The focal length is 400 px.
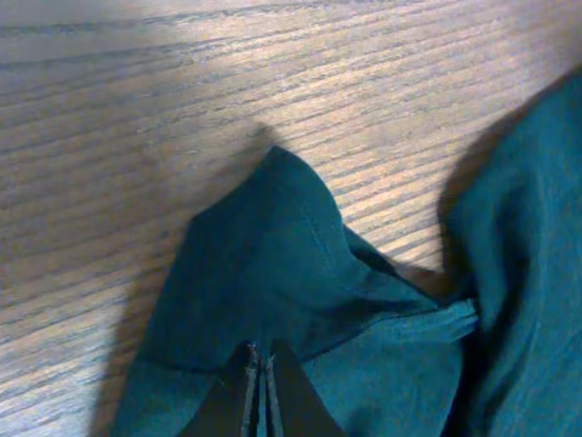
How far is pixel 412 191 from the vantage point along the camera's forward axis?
18.0cm

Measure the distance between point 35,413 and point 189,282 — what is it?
66mm

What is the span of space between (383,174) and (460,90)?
0.196ft

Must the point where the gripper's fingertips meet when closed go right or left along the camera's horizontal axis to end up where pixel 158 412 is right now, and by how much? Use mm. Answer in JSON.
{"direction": "left", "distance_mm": 35}

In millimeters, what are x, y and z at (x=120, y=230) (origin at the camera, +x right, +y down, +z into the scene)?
(-60, 4, 134)

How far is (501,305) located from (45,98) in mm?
188

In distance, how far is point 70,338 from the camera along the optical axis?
0.13 m

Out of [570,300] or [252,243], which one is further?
[570,300]

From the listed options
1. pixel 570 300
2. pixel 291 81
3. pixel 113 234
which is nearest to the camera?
pixel 113 234

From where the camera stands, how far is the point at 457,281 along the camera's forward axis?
187 mm

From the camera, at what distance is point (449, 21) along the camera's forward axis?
0.630 ft

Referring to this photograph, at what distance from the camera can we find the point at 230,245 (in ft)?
0.46

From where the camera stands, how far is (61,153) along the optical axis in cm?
12.8

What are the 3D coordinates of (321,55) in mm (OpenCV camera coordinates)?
(13, -68, 166)

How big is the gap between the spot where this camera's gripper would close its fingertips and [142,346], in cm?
5.6

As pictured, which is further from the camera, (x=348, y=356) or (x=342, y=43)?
(x=342, y=43)

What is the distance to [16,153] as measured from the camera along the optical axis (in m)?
0.12

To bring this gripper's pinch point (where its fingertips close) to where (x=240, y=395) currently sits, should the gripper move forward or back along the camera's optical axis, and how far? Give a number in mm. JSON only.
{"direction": "back", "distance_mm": 29}

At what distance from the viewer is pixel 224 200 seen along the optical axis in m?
0.15

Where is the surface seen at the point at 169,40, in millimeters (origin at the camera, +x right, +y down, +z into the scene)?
(-46, -66, 143)

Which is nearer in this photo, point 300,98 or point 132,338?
point 132,338

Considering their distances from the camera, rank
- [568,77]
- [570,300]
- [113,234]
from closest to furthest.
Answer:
[113,234] → [570,300] → [568,77]

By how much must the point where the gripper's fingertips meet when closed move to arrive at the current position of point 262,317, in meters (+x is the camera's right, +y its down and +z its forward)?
(-0.001, 0.002, 0.047)

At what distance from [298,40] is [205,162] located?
65 millimetres

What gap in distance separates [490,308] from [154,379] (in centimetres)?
13.2

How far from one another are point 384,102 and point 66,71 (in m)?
0.13

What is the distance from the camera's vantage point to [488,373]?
159 millimetres
